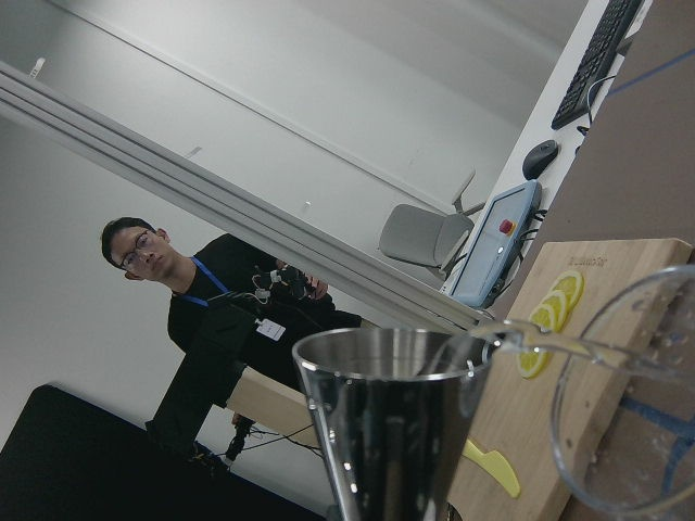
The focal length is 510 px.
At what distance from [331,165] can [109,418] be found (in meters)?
1.656

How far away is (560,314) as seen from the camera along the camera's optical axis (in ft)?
1.689

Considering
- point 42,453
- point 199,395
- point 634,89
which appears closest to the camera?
point 634,89

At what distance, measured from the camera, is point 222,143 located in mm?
2560

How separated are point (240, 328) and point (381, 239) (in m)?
1.027

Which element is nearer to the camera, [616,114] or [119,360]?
[616,114]

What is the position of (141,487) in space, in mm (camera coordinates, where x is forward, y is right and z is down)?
(2426, -993, 1082)

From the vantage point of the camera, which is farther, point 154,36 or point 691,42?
point 154,36

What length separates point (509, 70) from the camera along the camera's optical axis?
8.781ft

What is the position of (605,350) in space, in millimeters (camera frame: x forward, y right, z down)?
(142, 72, 24)

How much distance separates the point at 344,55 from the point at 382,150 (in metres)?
0.528

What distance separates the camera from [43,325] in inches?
97.07

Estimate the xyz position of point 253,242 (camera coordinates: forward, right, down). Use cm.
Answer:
(67.8, -12.7, -2.8)

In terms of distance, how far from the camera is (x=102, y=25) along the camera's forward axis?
2.509 meters

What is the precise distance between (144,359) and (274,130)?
1.320m

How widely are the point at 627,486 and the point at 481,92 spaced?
2.808 m

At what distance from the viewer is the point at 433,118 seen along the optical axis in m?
2.661

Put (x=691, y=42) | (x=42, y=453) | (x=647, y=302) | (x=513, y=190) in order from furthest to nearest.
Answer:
(x=42, y=453)
(x=513, y=190)
(x=691, y=42)
(x=647, y=302)

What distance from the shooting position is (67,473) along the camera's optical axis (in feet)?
7.910

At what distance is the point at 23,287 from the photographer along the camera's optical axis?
246.2 cm

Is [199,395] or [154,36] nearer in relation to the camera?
[199,395]

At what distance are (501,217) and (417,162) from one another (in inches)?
61.43

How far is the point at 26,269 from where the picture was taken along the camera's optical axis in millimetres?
2465
